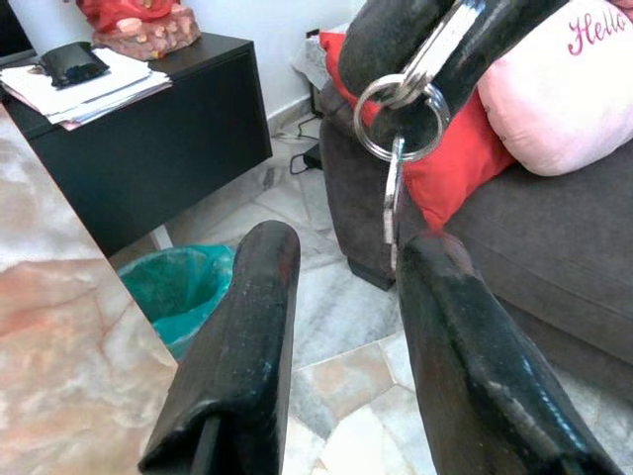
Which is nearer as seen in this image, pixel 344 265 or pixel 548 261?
pixel 548 261

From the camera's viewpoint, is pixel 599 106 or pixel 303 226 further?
pixel 303 226

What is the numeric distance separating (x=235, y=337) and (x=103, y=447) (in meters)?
0.395

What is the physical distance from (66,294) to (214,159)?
79.1cm

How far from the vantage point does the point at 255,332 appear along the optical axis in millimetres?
61

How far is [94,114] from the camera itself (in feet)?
2.372

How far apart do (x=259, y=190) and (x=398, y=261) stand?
1.371 m

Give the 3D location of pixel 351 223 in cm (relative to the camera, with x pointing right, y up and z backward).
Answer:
(7.5, 4.0, -97.7)

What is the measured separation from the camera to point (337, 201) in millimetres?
965

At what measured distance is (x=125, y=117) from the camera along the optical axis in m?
0.795

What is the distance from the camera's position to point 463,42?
3.12 inches

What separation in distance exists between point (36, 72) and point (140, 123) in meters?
0.245

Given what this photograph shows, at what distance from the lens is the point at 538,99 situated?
57.8 centimetres

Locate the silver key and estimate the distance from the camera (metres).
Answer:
[392, 204], 0.095 metres

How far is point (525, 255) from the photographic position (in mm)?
680

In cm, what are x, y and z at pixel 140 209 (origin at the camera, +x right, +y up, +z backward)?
(-41.6, 7.0, -91.2)

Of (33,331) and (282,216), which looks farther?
(282,216)

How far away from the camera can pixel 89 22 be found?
0.931 m
